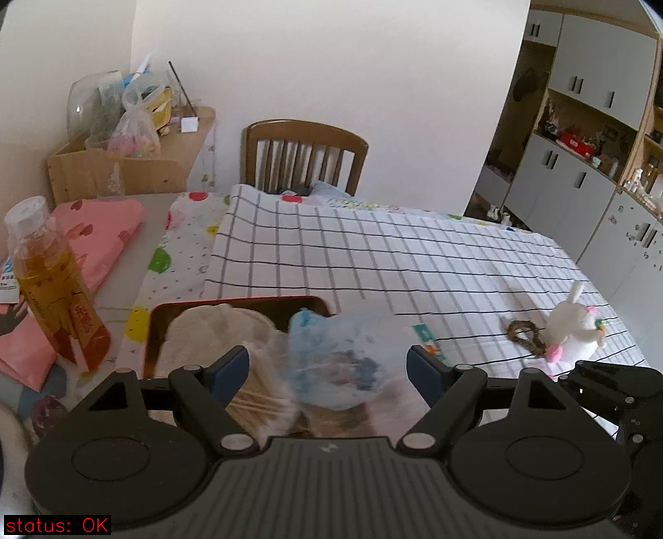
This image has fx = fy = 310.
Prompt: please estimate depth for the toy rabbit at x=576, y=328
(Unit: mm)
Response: The distance from the camera to the toy rabbit at x=576, y=328 is 364 millimetres.

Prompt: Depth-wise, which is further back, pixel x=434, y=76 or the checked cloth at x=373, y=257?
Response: In this photo, of pixel x=434, y=76 and the checked cloth at x=373, y=257, the more distant one is pixel x=434, y=76.

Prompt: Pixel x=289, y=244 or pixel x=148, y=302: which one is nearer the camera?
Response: Out of pixel x=289, y=244 and pixel x=148, y=302, closest to the camera is pixel x=148, y=302.

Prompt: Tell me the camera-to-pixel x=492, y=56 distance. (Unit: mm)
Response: Measured from the camera, pixel x=492, y=56 is 1006 millimetres away.

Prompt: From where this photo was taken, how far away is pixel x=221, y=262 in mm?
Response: Pixel x=221, y=262 lies at roughly 423 millimetres from the camera.

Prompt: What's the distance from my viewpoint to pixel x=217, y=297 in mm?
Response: Pixel x=217, y=297 appears at a camera distance of 376 millimetres.

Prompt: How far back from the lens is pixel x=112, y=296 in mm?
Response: In this image, the depth of pixel x=112, y=296 is roughly 340 millimetres.

